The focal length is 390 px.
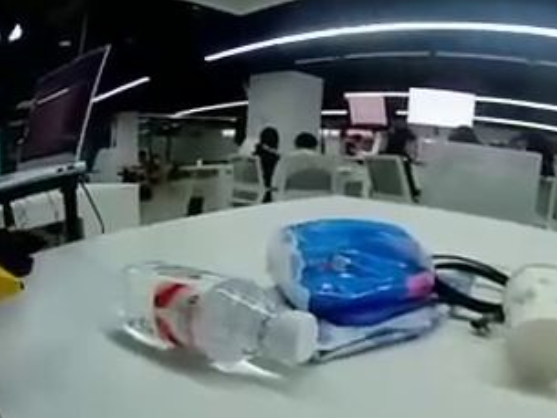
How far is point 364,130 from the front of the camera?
395.7 centimetres

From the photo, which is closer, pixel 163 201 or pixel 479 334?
pixel 479 334

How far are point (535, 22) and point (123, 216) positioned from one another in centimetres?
407.4

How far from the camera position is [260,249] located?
58.4 centimetres

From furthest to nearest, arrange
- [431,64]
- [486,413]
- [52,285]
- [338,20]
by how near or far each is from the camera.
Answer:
[431,64], [338,20], [52,285], [486,413]

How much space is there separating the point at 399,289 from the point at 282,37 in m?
4.71

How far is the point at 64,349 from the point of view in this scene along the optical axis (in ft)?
0.90

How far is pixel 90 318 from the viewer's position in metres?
0.34

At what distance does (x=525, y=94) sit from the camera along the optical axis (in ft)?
14.09

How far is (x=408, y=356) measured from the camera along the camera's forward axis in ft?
0.85

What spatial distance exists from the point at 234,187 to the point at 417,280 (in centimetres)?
370.5

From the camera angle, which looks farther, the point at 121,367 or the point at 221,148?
the point at 221,148

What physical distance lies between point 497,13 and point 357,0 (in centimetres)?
143.9

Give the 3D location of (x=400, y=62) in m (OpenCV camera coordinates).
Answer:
(1.531, -2.073, 4.871)

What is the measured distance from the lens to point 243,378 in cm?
23.7

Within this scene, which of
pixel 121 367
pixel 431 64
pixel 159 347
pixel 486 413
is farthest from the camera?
pixel 431 64

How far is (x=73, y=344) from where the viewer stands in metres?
0.28

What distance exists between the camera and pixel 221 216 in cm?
89.9

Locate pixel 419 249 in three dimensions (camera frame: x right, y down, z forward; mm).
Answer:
(136, 37, 356)

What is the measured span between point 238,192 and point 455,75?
3.25 m

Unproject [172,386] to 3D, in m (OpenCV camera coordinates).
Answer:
(-0.075, 0.109, 0.228)

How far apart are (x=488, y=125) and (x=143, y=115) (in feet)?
15.08

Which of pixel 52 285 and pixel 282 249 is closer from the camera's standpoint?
pixel 282 249
